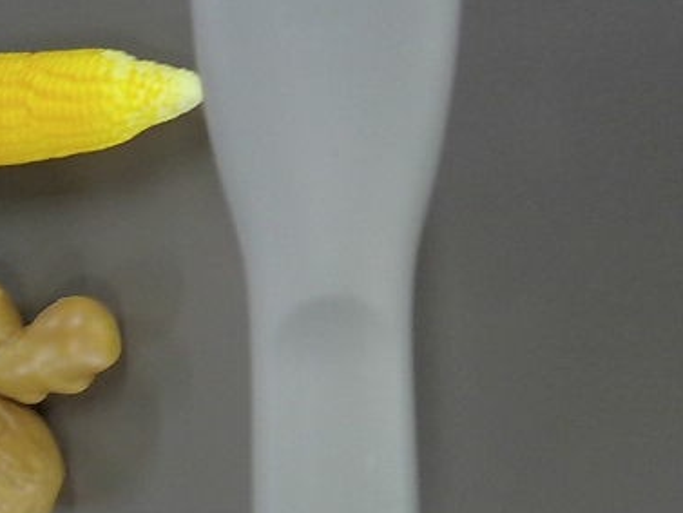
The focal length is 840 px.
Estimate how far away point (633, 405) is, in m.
0.300
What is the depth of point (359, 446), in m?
0.120
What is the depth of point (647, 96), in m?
0.290
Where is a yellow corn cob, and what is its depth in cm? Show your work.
Location: (11, 107)
Edge pixels: (0, 55), (10, 163)
Apparent size = √((10 − 0)² + (163 − 55)²) = 108 px
True size ≈ 4.5 cm
Depth = focal length × true size ÷ apparent size = 840 × 4.5 ÷ 108 = 35.0 cm
